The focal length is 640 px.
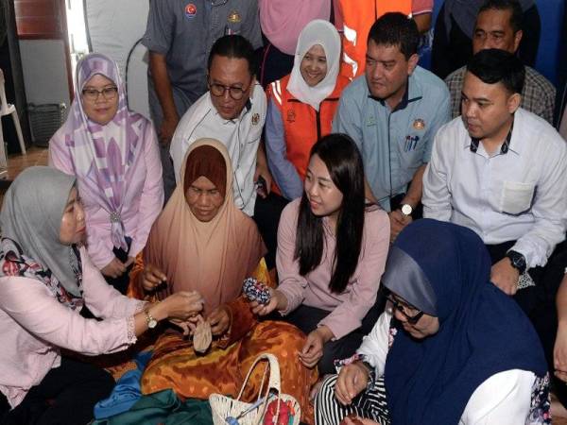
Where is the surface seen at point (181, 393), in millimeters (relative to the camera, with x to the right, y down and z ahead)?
(-394, 701, 2486)

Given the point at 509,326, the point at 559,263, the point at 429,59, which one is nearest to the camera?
the point at 509,326

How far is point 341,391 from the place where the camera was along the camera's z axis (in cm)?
209

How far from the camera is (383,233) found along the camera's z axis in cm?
270

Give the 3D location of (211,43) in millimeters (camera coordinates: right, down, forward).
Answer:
(-404, -944, 3590)

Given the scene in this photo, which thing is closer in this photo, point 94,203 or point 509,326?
point 509,326

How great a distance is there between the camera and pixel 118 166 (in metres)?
3.17

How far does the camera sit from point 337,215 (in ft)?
8.83

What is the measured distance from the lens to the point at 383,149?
10.7 ft

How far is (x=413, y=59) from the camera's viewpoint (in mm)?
3094

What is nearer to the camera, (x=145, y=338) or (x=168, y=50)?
(x=145, y=338)

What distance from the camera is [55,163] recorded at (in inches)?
122

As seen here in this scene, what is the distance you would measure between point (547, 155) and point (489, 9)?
94cm

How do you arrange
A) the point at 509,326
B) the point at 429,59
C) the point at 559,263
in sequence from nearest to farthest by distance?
1. the point at 509,326
2. the point at 559,263
3. the point at 429,59

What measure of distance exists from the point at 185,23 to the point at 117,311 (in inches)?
68.4

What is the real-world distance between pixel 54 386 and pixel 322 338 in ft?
3.37

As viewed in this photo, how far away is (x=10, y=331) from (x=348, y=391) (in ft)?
3.78

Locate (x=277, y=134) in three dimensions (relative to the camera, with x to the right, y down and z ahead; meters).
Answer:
(-0.03, -0.41, 3.41)

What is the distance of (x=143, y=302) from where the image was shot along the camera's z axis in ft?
8.48

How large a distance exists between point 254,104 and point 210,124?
0.29m

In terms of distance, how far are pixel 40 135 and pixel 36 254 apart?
15.9ft

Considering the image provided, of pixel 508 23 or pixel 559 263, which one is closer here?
pixel 559 263

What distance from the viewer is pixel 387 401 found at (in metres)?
2.10
